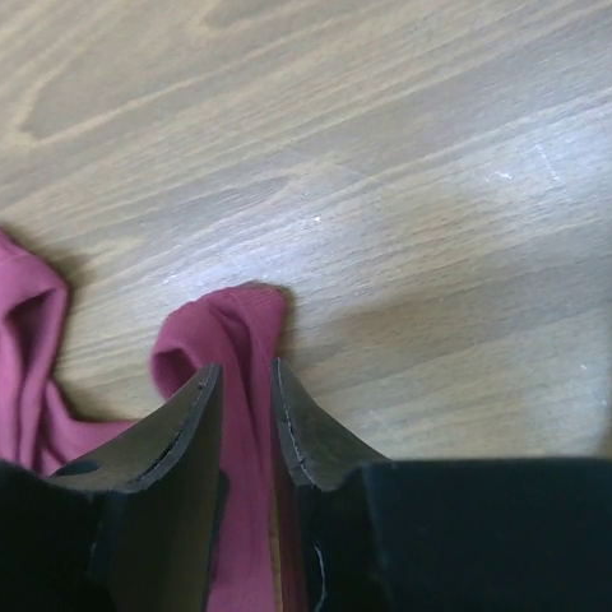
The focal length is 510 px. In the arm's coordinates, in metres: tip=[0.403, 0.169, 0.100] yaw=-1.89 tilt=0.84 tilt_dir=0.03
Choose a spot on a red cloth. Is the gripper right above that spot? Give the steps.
Red cloth: at (14, 298)
Spot straight below the gripper: (310, 338)
Gap right in the image ≈ -0.144 m
Gap up in the image ≈ 0.016 m
Image right, in the arm's axes = (cos(yaw), sin(yaw)) = (cos(-1.89), sin(-1.89)) = (-0.314, -0.949)
Image up, in the arm's axes = (-sin(yaw), cos(yaw)) = (0.949, -0.314)
Move = gap right × image right + gap up × image up = -0.144 × (-0.314, -0.949) + 0.016 × (0.949, -0.314) = (0.060, 0.132) m
Target = tip + move = (0.403, 0.169) + (0.060, 0.132) = (0.463, 0.301) m
Length of the move = √(0.060² + 0.132²) = 0.145 m
Lined up (within 0.02 m)? 0.145 ≥ 0.02, so no
